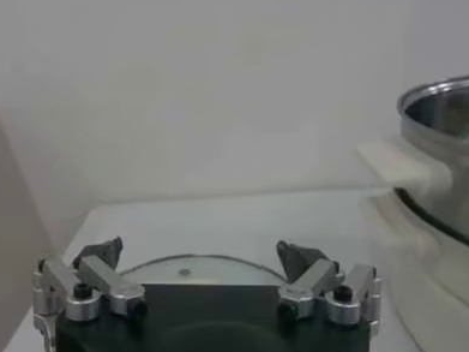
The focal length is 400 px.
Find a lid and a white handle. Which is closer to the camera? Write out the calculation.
Lid: at (182, 269), depth ≈ 51.1 cm
White handle: at (404, 166), depth ≈ 29.6 cm
Comparison: 29.6 < 51.1
Answer: white handle
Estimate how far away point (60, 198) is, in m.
0.74
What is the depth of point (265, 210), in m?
0.63
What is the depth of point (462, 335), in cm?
29.9
